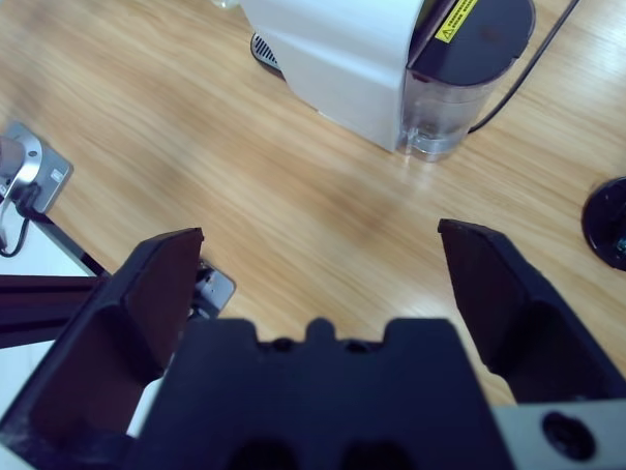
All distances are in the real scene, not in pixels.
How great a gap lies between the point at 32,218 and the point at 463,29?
68.6 cm

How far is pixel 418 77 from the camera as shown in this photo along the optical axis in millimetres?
252

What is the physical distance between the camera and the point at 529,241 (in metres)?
0.363

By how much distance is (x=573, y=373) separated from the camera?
0.063m

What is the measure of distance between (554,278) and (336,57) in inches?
13.56

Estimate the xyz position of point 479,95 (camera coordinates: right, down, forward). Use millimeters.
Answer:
(139, -116, 257)

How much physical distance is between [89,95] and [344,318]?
0.579 m

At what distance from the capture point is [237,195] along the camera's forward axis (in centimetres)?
45.8

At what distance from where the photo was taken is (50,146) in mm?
556

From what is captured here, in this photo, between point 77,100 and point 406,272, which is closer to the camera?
point 406,272

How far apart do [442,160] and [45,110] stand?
2.286ft

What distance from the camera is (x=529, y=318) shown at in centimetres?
7.5

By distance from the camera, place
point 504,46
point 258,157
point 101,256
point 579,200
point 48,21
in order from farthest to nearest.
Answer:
point 48,21
point 101,256
point 258,157
point 579,200
point 504,46

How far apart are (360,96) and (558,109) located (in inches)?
10.18

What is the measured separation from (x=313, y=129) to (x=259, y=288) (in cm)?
23.8

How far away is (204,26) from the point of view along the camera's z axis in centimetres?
51.4

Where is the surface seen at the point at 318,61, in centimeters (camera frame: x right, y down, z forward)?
(0.5, -17.6, 31.9)

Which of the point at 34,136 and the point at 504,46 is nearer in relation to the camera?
the point at 504,46

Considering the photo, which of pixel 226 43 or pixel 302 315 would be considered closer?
pixel 302 315

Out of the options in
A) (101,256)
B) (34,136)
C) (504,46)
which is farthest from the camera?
(34,136)

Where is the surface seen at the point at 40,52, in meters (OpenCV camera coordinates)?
(-0.529, -0.355, 0.597)

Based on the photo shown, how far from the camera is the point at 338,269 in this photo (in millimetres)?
408

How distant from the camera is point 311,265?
0.417 m
